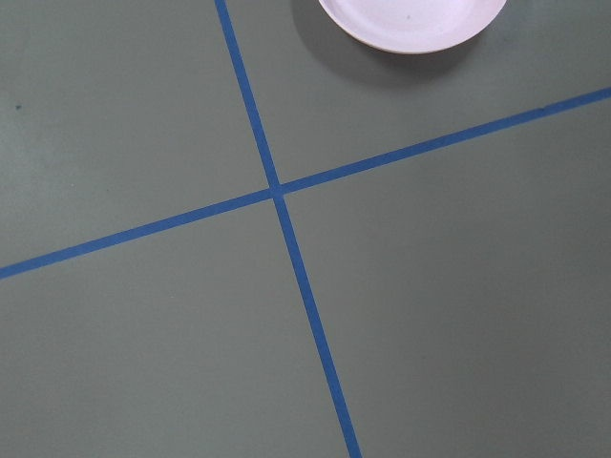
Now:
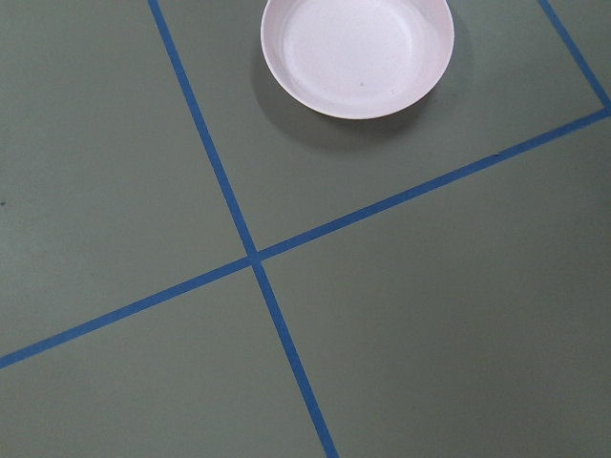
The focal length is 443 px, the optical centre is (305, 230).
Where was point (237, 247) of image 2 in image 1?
[259, 178]
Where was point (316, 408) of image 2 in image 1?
[326, 347]
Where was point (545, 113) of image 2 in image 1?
[600, 69]
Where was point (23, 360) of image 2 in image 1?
[32, 270]
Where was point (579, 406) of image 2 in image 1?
[590, 373]
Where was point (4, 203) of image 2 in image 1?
[19, 107]
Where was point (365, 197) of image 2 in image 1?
[398, 140]
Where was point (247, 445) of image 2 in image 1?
[253, 375]
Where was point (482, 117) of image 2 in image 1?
[532, 67]
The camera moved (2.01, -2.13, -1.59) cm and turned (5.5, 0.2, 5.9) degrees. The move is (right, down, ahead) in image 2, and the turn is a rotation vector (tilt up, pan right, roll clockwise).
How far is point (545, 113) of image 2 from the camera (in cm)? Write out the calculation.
Same point in image 1: (600, 69)
Lens distortion: small
Corrected for the turn = (600, 69) rotated by (-5.5, -0.2, -5.9) degrees = (573, 88)
Disparity in x = 573 - 545 = 28 px
Pixels from centre = 573 - 305 = 268 px
Depth = (focal length · move right - pixels from centre · move ahead) / disparity = (443 · 2.01 - 268 · (-1.59)) / 28 = (890.43 - (-426.12)) / 28 = 1316.55 / 28 = 47.0 cm
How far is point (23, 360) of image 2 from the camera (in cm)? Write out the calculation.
Same point in image 1: (32, 270)
Lens distortion: small
Corrected for the turn = (32, 270) rotated by (-5.5, -0.2, -5.9) degrees = (33, 342)
Disparity in y = 342 - 360 = -18 px
Pixels from centre = 342 - 230 = 112 px
Depth = (focal length · move down - pixels from centre · move ahead) / disparity = (443 · (-2.13) - 112 · (-1.59)) / (-18) = (-943.59 - (-178.08)) / (-18) = -765.51 / (-18) = 42.5 cm
